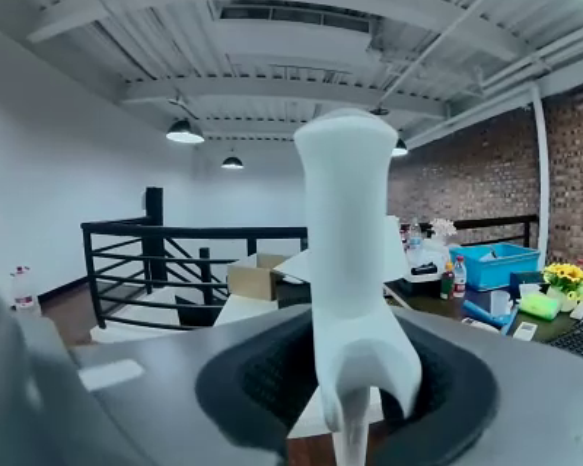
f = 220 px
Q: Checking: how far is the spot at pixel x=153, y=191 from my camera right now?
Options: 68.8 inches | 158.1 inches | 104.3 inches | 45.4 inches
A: 104.3 inches
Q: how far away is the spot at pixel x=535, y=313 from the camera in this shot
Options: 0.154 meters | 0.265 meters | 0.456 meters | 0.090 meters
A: 0.456 meters
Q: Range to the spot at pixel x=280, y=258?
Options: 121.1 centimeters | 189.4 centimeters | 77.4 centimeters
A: 121.1 centimeters
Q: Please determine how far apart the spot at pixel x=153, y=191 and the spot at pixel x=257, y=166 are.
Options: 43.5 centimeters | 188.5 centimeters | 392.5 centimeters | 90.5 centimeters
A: 392.5 centimeters
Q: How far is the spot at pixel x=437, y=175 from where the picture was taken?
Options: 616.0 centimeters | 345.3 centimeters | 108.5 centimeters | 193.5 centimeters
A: 345.3 centimeters
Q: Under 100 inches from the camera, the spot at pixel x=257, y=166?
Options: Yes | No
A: No
